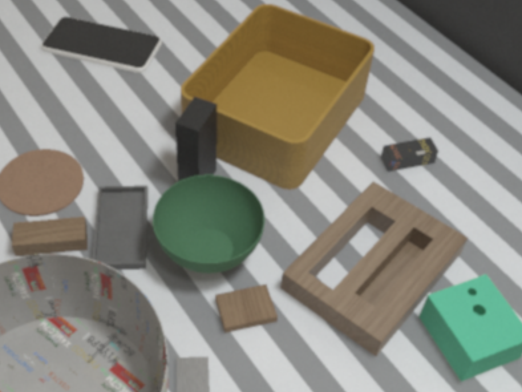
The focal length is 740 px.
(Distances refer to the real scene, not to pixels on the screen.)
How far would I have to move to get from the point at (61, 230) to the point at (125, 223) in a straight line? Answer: roughly 7 centimetres
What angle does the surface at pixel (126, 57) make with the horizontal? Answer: roughly 1°
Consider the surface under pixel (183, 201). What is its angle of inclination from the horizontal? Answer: roughly 64°
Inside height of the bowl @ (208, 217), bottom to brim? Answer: roughly 6 centimetres
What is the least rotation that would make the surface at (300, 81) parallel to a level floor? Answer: roughly 0°
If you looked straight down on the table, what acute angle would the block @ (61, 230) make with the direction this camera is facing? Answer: roughly 77°
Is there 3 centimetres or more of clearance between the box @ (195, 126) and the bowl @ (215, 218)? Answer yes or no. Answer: no
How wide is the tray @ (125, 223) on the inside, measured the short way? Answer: roughly 5 centimetres
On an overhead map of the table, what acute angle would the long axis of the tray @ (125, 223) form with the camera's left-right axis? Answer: roughly 86°
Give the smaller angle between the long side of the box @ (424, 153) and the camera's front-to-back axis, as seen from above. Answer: roughly 70°
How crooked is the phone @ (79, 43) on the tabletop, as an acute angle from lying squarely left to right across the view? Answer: roughly 16°
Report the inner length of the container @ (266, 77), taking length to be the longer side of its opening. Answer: roughly 20 centimetres
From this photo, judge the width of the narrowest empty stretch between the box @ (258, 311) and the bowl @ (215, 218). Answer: roughly 2 centimetres
